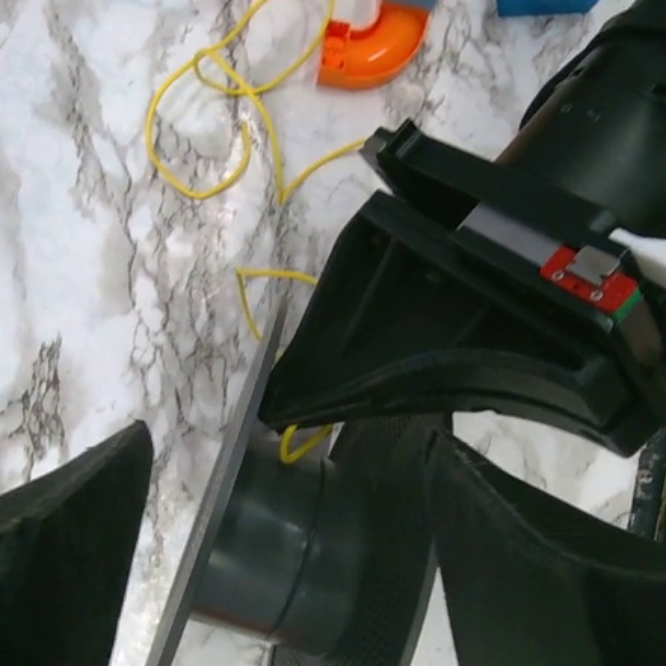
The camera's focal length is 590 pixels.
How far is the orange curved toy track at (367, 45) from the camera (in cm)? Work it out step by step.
Actual span ~ 5.7 cm
Endpoints: (325, 38), (416, 53)
Span in pixels = sqrt((416 - 325)**2 + (53 - 38)**2) = 92 px
Depth = focal length * actual span / span in pixels = 590 * 5.7 / 92 = 36.6 cm
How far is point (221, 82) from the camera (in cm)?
36.0
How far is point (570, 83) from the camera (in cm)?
16.0
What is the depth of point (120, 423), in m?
0.347
